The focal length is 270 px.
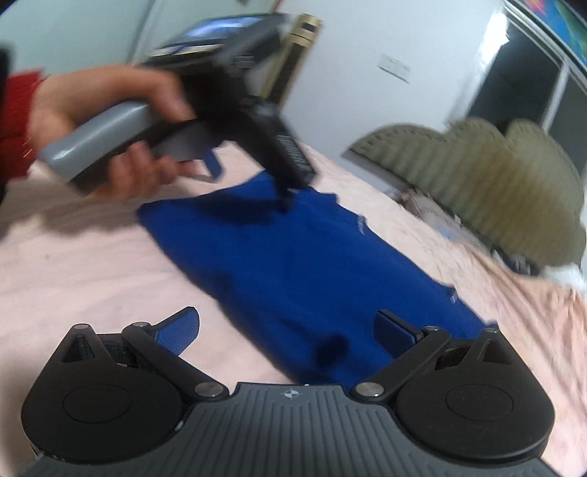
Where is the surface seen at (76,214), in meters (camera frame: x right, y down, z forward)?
(-0.176, -0.026, 0.175)

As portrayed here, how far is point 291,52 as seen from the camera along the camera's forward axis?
1.01 meters

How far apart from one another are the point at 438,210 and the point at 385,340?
1203 millimetres

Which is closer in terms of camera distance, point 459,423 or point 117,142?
point 459,423

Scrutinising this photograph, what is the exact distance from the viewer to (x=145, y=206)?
0.22 m

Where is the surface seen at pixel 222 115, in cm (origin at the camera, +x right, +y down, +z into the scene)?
(-4.8, -9.1, 17.3)

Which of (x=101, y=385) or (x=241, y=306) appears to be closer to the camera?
(x=101, y=385)

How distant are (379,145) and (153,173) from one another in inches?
52.19

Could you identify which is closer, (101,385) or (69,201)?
(101,385)

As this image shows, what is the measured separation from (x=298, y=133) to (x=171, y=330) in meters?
1.46

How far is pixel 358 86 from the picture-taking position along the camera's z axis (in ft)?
3.99

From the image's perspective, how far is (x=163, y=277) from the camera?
0.18m

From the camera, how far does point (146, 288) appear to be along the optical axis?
0.16 meters

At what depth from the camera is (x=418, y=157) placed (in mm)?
1242

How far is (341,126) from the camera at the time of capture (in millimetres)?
1328

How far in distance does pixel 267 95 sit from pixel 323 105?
337 millimetres

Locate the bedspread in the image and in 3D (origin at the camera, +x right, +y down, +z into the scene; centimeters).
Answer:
(92, 264), at (-13.5, 1.3, 15.1)

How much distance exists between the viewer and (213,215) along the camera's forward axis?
24.8cm

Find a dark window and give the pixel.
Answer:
(521, 84)
